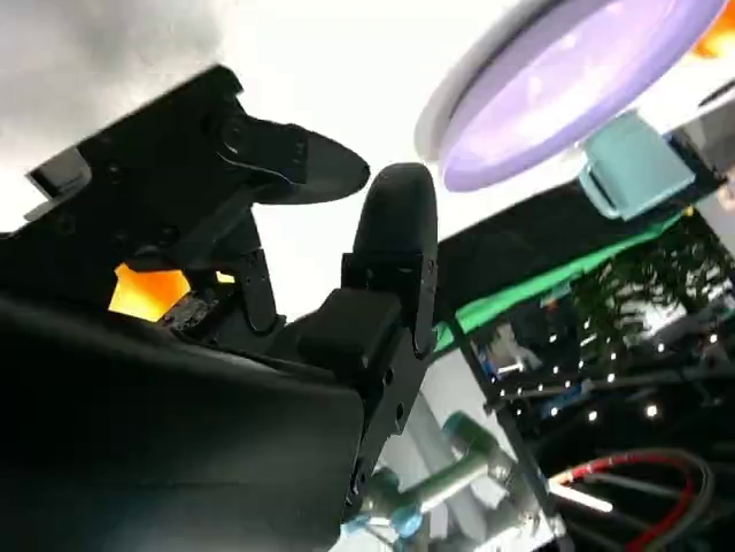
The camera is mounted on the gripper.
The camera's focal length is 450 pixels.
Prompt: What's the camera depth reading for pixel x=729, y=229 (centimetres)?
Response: 211

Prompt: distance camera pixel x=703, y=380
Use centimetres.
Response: 411

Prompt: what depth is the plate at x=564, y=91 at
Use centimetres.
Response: 33

